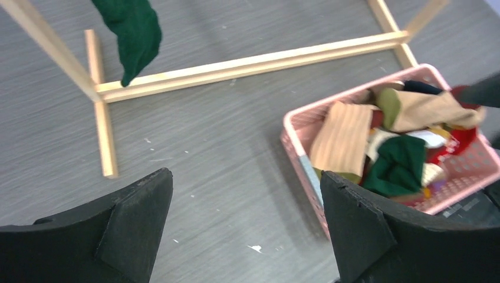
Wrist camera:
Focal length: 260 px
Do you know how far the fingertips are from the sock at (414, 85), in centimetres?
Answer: That's about 41.7 cm.
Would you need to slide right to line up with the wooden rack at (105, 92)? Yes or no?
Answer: no
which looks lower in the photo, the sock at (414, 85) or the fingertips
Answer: The fingertips are lower in the photo.
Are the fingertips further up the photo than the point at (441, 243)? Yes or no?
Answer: Yes.
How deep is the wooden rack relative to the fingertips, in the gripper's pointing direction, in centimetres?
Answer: 23.3 cm forward.
